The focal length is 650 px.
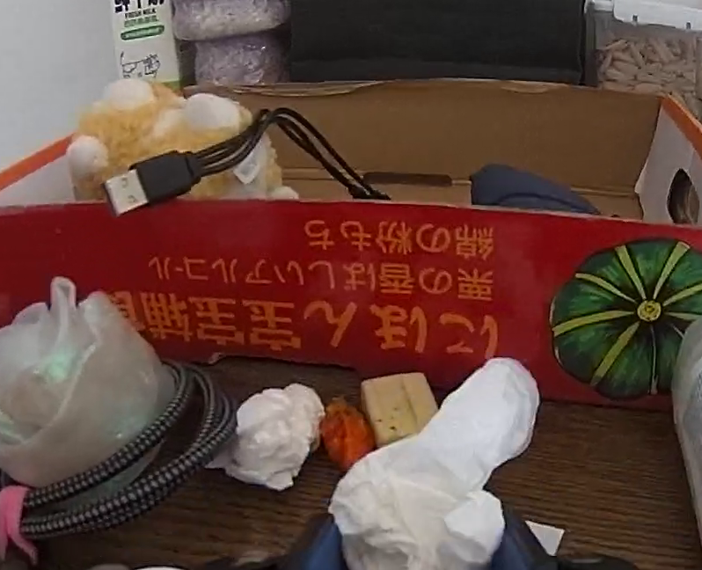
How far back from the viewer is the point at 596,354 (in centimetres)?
19.9

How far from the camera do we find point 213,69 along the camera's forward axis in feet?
2.020

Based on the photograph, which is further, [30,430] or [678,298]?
[678,298]

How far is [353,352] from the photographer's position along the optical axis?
226mm

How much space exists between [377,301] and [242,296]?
0.160ft

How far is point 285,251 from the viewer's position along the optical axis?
0.212 m

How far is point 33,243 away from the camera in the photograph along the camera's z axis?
244mm

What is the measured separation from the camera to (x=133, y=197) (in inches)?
7.90

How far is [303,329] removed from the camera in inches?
8.94

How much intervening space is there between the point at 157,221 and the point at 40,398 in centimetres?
8.2

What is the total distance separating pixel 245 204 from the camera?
207 millimetres

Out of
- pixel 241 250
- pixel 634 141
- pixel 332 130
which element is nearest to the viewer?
pixel 241 250

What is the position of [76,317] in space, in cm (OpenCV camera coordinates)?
(-7.8, 0.7, 17.4)

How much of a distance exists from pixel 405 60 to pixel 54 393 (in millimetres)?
455

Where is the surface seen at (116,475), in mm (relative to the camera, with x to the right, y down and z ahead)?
(-67, 51, 170)

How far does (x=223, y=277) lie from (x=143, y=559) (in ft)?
0.322

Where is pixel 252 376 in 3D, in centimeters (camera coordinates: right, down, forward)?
(-3.7, 3.3, 24.0)

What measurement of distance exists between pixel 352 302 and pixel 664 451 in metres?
0.114

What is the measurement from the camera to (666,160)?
0.325 m

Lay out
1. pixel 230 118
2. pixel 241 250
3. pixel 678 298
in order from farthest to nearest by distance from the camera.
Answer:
pixel 230 118
pixel 241 250
pixel 678 298

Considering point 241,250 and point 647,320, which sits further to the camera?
point 241,250

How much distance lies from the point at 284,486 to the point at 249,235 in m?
0.081
